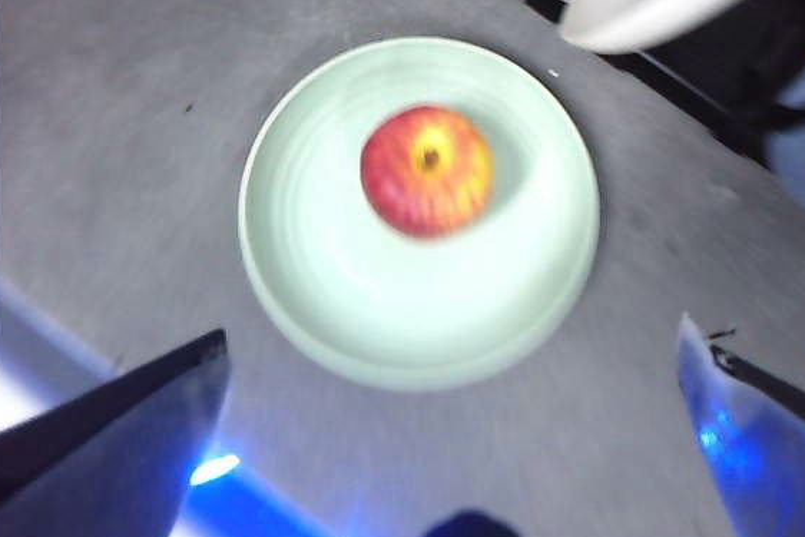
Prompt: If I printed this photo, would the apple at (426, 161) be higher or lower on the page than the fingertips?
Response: higher

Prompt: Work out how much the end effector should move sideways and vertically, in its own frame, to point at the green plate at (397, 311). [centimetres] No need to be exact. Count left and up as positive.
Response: 4, -11

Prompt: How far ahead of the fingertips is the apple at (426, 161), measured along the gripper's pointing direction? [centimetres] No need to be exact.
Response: 19

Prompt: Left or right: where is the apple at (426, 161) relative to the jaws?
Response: left

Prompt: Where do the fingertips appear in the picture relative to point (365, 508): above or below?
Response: above

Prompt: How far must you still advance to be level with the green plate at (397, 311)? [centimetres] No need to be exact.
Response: 22

